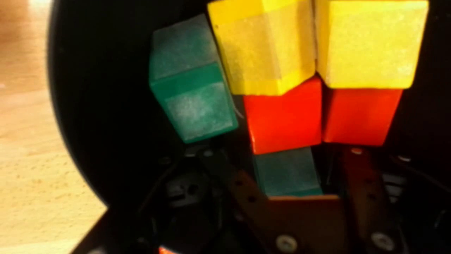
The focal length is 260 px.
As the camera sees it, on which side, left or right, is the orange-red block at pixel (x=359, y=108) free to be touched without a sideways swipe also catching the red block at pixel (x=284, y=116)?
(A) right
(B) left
A
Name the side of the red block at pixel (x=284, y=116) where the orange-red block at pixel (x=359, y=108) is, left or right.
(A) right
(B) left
A
